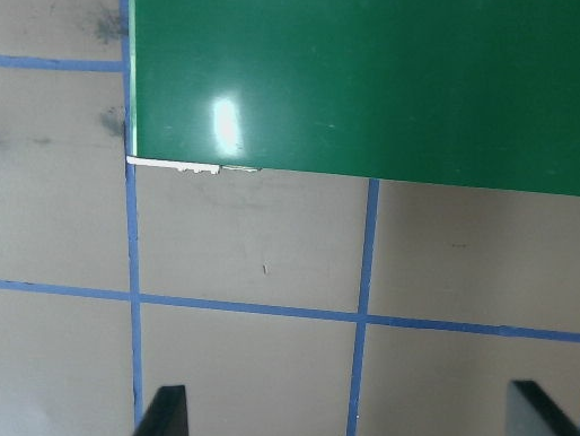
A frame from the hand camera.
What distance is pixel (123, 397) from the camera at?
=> Approx. 0.601 m.
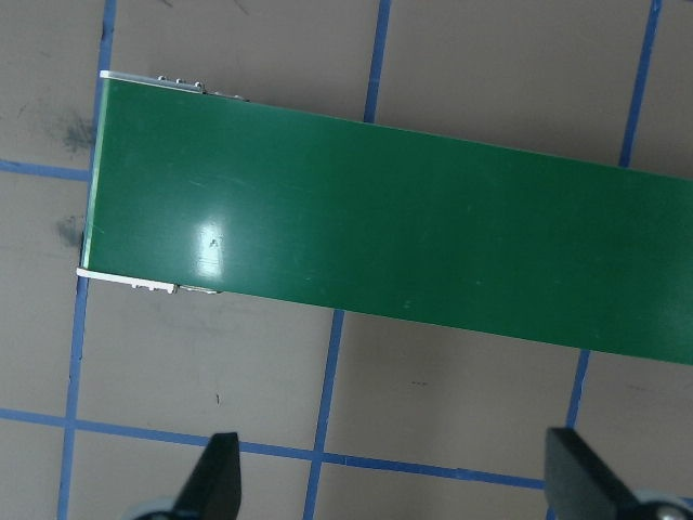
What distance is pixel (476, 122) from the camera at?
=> Approx. 0.462 m.
